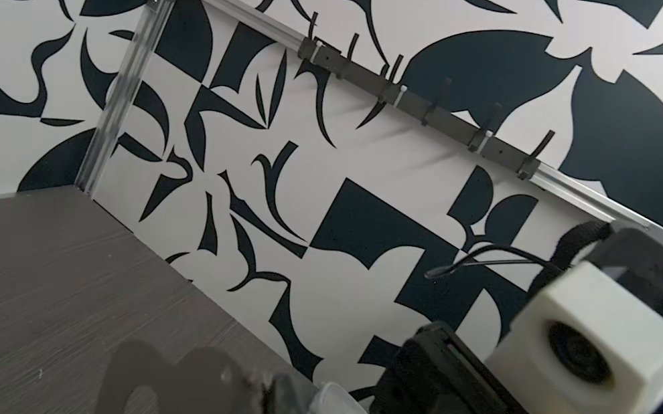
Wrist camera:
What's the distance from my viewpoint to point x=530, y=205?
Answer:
73.3 cm.
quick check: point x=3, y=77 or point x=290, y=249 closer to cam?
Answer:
Point x=3, y=77.
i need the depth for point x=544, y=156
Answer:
71.7 cm.
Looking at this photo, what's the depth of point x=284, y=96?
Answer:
79.2 cm.
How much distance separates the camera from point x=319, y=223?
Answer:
81.1 cm.
